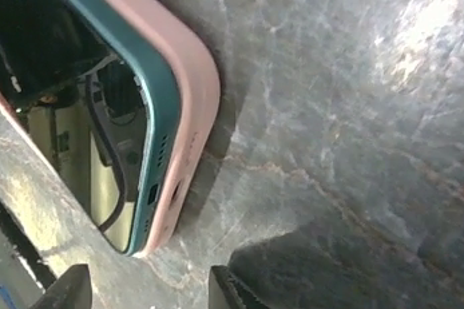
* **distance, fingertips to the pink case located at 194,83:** 5.9 cm
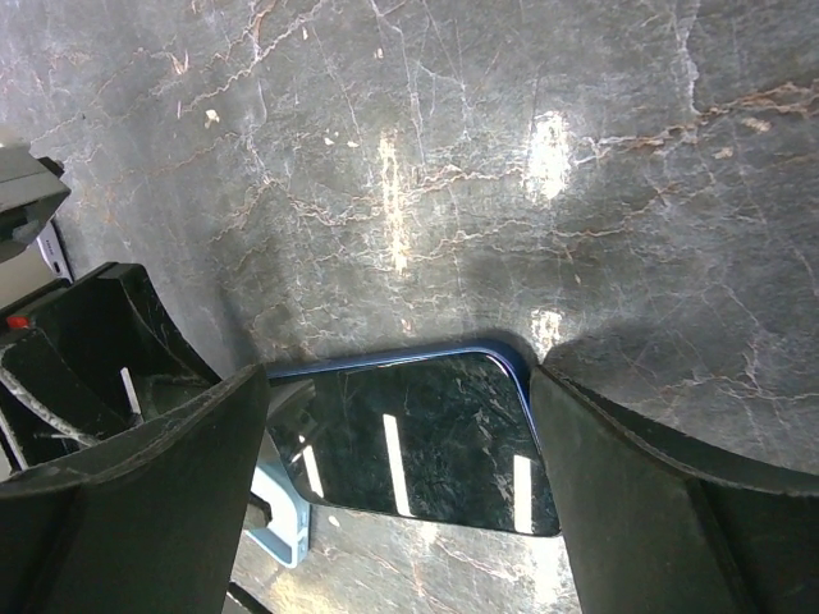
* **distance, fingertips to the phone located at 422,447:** 5.0 cm
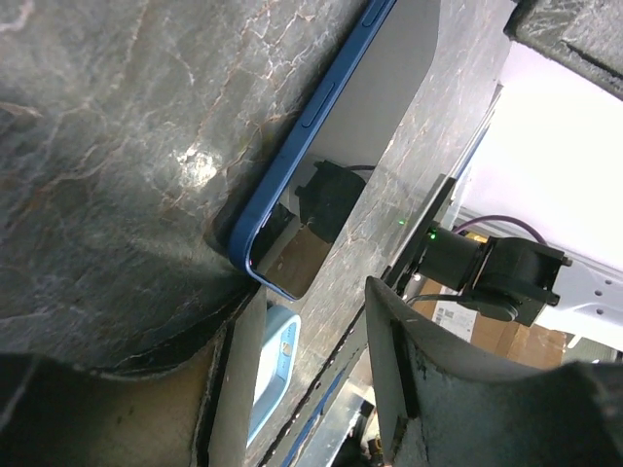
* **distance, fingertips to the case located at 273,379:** 7.6 cm
